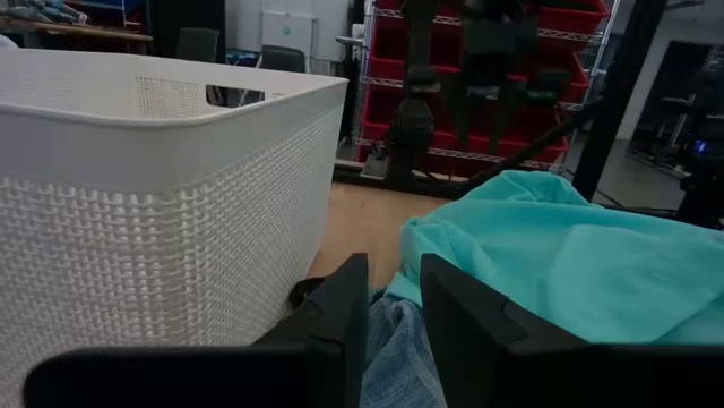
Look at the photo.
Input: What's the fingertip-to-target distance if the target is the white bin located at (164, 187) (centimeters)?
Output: 7.7
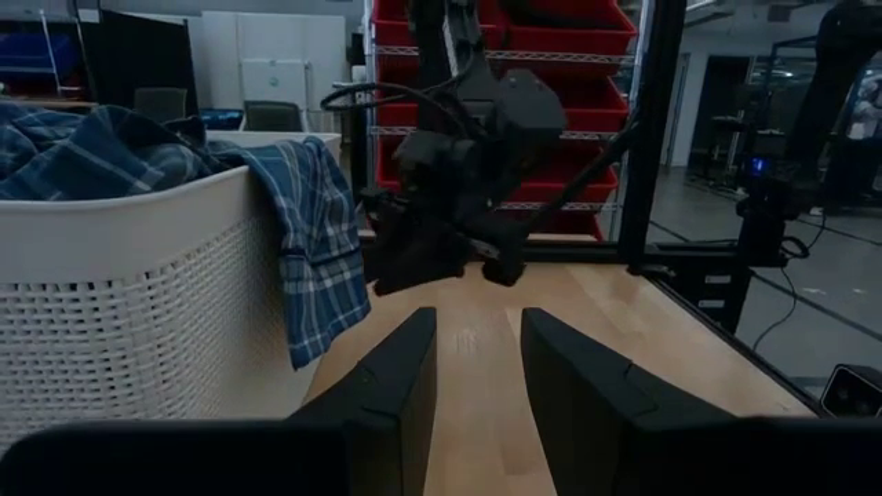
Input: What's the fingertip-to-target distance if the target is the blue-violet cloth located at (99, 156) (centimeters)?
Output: 17.7
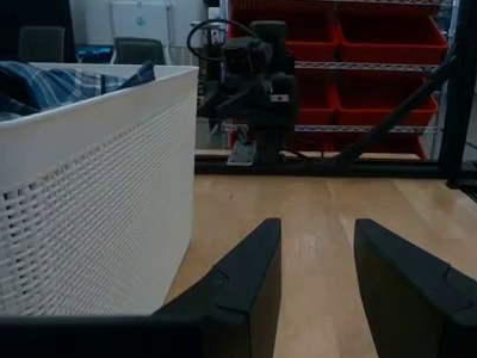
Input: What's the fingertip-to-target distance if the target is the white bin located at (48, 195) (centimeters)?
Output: 12.3
